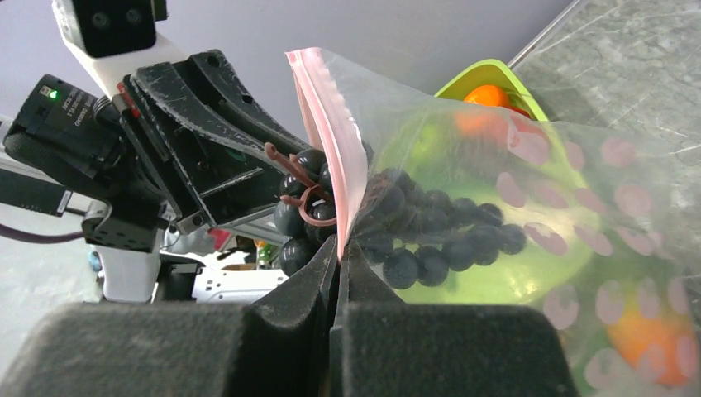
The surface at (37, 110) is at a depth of 23 centimeters.
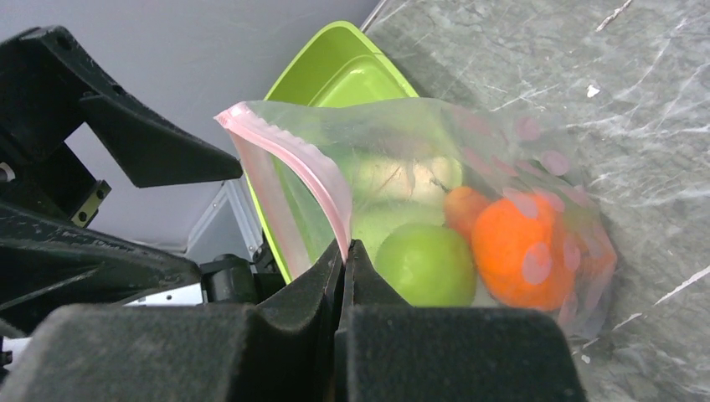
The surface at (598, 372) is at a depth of 32 centimeters.
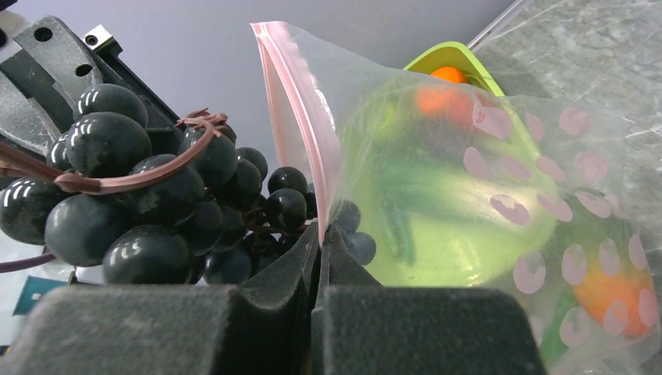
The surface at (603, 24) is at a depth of 42 centimeters.
